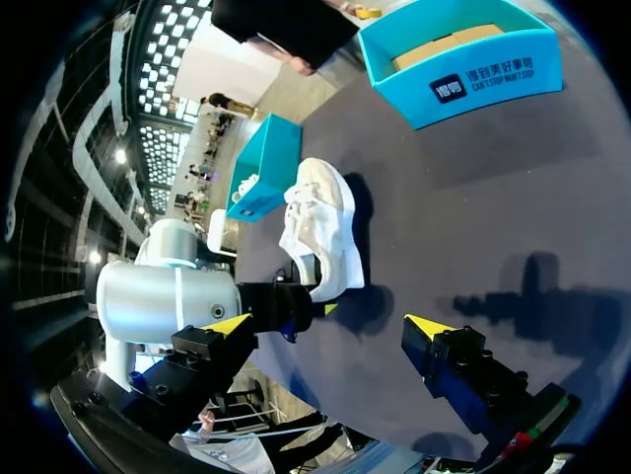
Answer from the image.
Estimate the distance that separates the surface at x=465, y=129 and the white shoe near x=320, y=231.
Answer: ~32.5 cm
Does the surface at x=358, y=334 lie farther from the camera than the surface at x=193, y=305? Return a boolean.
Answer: True
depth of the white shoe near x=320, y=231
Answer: Close to 35.0 cm.
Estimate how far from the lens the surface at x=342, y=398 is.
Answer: Somewhere near 38.4 cm.
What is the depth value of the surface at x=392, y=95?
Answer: 27.0 cm or so.
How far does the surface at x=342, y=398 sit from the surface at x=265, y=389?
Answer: They're about 263.1 cm apart.
